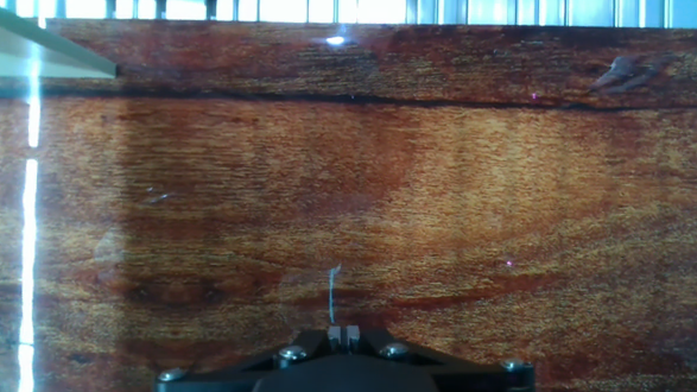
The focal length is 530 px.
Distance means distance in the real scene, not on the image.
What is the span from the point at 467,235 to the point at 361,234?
0.083 meters

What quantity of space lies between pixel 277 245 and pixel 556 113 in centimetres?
24.3

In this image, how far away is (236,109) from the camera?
0.424 m

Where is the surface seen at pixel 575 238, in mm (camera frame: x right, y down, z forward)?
(178, 33, 422)

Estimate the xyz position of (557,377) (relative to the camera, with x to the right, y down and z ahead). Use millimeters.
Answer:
(164, 142, 424)

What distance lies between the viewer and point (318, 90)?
423 millimetres

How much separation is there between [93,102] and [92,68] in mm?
37

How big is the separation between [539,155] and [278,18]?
233 mm

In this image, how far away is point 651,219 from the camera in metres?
0.421

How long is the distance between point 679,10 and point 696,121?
8.9 cm

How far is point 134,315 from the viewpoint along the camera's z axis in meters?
0.428

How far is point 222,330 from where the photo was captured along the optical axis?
1.400 feet

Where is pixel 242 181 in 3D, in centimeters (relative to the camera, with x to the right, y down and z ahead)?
(-8.4, -1.2, 42.5)

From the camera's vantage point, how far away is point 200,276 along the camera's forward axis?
1.399 feet

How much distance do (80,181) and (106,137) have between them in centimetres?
4.0

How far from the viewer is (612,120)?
42.1cm

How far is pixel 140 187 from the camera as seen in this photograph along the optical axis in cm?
42.6

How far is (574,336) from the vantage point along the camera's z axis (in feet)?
1.389
